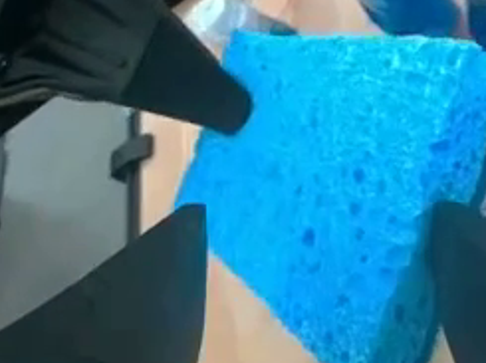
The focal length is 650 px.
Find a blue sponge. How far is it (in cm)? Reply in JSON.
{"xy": [356, 147], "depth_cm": 14.6}
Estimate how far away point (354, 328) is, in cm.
13.0
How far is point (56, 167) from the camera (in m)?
2.47
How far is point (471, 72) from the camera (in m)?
0.13
